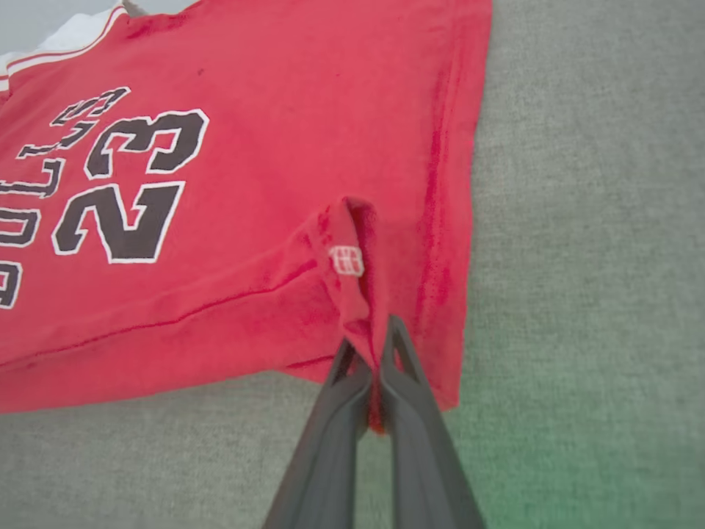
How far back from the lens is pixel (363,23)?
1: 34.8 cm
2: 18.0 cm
2
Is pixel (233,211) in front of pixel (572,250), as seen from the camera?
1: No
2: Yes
1
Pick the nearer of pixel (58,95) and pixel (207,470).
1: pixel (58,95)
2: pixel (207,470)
2
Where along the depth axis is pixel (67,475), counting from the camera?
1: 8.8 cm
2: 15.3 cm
2
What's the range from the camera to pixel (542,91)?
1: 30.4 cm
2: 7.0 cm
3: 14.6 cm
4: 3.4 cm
3
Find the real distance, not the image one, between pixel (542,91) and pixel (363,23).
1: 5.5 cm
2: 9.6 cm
2
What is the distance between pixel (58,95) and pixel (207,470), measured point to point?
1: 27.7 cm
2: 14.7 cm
1
